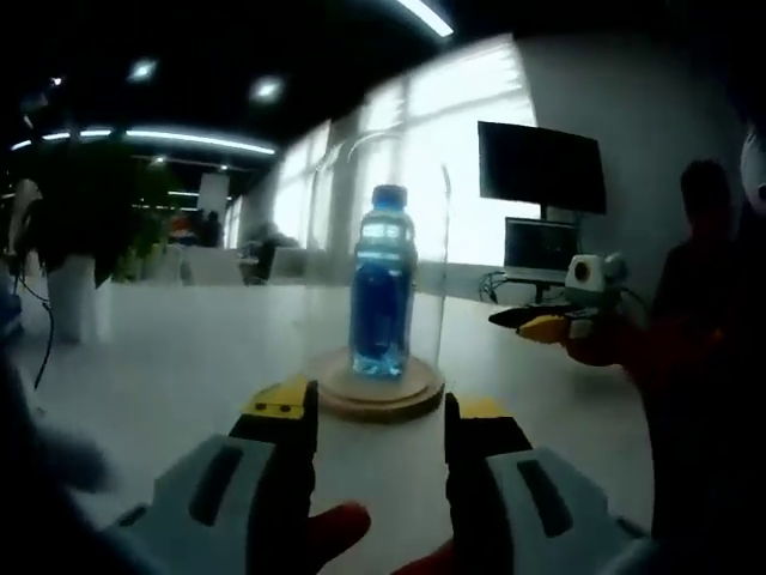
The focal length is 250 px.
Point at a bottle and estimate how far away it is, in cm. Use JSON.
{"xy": [384, 254], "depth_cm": 25.1}
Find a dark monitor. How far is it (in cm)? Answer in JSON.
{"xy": [541, 167], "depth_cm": 92.2}
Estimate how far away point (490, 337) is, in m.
0.526
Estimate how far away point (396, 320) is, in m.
0.262
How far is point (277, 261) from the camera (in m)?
2.454
